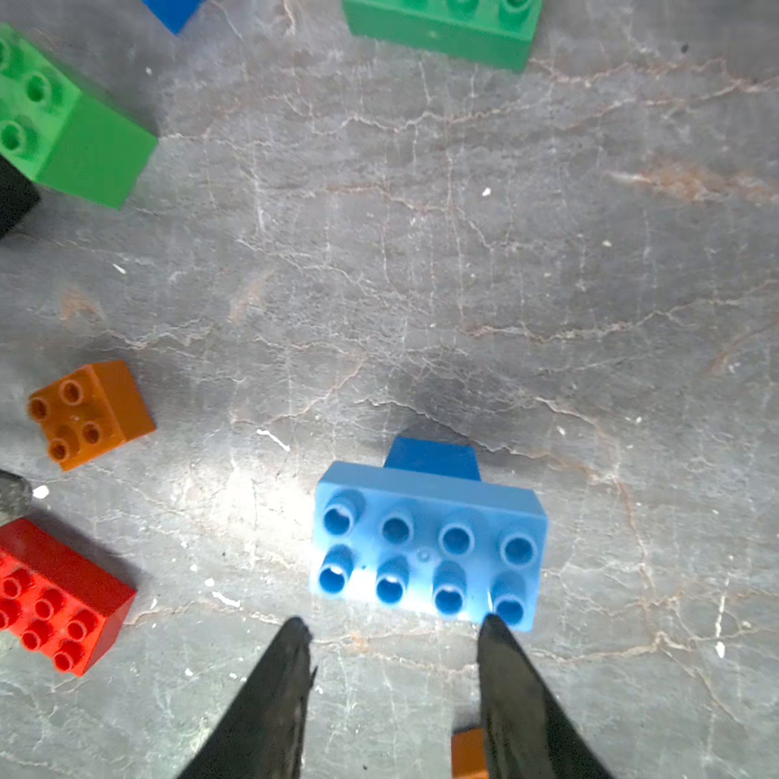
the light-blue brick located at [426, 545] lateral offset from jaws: 0.8 cm to the right
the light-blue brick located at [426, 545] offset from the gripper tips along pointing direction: 2.6 cm
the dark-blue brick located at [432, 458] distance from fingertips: 7.0 cm
